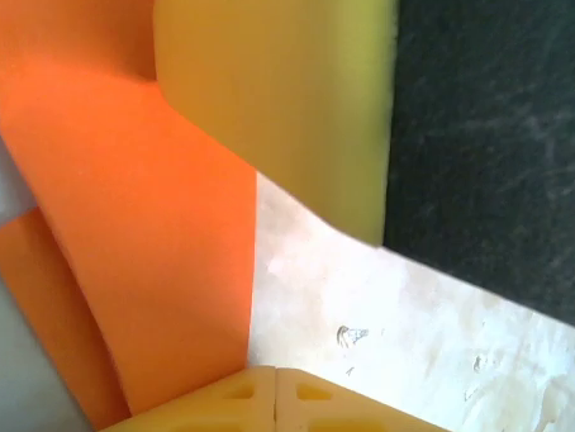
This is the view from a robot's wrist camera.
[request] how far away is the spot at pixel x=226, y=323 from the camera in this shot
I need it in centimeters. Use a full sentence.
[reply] In camera coordinates, the spot at pixel x=226, y=323 has a depth of 9 cm.
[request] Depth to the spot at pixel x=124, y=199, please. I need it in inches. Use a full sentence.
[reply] The spot at pixel x=124, y=199 appears at a camera distance of 3 in.
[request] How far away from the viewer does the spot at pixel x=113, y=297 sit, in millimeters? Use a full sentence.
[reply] The spot at pixel x=113, y=297 has a depth from the camera of 71 mm.
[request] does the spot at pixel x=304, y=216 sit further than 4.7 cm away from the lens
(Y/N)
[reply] Y
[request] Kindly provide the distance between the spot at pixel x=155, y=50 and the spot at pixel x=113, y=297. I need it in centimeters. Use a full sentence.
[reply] The spot at pixel x=113, y=297 lies at a distance from the spot at pixel x=155, y=50 of about 4 cm.
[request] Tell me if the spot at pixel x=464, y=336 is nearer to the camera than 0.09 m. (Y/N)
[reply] N
